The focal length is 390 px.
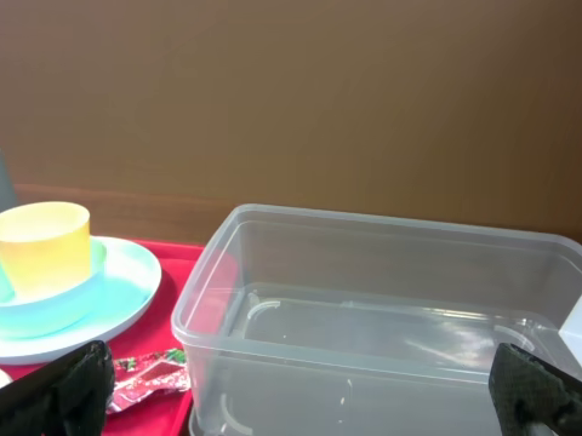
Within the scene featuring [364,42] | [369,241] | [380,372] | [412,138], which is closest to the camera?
[380,372]

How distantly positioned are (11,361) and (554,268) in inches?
17.93

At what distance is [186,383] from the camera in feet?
0.931

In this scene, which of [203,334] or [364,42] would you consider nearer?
[203,334]

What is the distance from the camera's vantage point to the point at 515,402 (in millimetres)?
83

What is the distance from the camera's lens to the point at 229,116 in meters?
0.580

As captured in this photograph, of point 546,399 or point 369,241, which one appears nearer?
point 546,399

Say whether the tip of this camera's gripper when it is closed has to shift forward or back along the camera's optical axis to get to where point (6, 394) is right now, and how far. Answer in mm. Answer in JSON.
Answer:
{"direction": "back", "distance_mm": 28}

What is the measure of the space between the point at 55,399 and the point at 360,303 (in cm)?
34.7

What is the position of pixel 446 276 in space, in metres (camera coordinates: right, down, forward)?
(0.148, 0.056, 0.369)

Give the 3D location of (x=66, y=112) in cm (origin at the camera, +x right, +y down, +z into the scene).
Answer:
(-33.9, -16.0, 60.0)

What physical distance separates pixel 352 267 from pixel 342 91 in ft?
0.928

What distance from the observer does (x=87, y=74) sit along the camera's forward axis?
571mm

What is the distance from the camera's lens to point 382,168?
59.3 cm

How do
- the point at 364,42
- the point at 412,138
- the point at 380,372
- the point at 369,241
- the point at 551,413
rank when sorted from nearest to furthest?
the point at 551,413, the point at 380,372, the point at 369,241, the point at 364,42, the point at 412,138

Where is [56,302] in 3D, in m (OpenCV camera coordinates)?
(-0.186, 0.067, 0.316)

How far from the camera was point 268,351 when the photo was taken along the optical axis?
0.215 meters

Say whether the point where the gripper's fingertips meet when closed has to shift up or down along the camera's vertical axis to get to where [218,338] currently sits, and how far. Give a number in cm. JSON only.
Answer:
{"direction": "down", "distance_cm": 3.3}

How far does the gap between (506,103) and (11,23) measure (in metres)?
0.695

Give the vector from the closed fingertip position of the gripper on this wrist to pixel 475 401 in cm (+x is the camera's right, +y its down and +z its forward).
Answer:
(9.9, 6.6, 11.7)

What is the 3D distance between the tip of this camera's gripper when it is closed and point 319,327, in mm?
283

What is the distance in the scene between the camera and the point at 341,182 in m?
0.609

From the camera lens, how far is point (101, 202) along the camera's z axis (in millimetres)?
604

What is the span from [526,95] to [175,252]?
20.04 inches

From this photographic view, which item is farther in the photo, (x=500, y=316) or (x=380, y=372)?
(x=500, y=316)

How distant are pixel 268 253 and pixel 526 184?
0.438 meters

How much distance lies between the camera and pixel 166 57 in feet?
1.806
